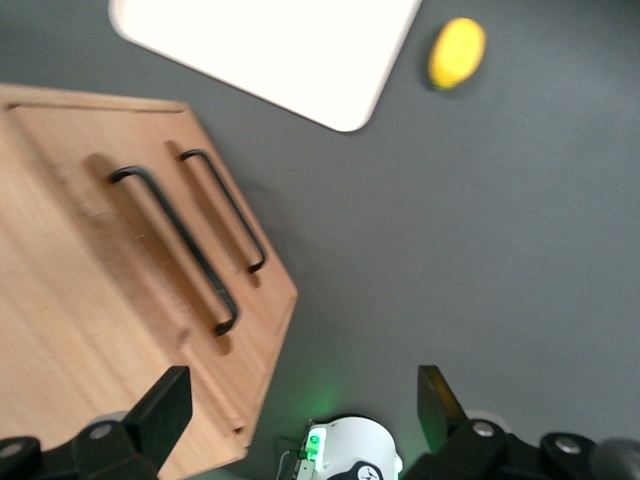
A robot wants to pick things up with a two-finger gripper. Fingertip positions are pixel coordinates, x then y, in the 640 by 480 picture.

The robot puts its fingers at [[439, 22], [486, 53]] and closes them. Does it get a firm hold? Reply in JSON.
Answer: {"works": true}

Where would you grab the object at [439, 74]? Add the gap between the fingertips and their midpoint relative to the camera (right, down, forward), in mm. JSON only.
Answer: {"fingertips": [[426, 47], [477, 67]], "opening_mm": 73, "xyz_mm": [169, -242, 506]}

